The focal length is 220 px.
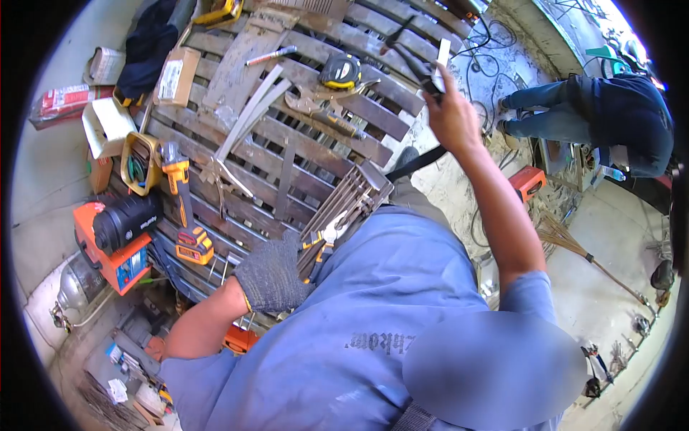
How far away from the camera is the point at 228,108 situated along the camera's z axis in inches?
16.72

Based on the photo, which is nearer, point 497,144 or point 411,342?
point 411,342

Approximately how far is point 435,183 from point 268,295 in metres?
1.40

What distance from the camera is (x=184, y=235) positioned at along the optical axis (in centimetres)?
51.0

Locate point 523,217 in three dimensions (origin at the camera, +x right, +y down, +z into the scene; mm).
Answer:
(285, -5, 280)

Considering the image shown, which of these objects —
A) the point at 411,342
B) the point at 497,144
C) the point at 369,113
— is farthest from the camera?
the point at 497,144

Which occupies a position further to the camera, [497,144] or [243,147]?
[497,144]

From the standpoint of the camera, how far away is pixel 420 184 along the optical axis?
1.42 metres

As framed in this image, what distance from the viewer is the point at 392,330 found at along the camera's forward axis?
0.23 meters

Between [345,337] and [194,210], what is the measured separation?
0.60 m

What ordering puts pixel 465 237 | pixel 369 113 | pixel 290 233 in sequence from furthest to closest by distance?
1. pixel 465 237
2. pixel 369 113
3. pixel 290 233

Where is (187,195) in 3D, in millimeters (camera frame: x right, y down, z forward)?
(-458, -72, 497)

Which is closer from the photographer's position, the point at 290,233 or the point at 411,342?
the point at 411,342

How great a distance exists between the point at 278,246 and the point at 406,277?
19.1 cm

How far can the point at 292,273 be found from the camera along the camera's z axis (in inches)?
12.33

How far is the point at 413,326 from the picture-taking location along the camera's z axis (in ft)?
0.76

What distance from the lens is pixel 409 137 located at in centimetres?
130.4

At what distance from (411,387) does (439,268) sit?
0.18 metres

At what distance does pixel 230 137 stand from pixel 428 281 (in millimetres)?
542

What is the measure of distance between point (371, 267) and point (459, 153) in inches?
9.37

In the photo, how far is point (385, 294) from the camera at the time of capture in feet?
0.90

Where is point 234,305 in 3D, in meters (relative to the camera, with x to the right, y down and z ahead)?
(-0.158, 0.116, 0.256)

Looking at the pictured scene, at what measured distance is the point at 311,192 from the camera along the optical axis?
0.54 m
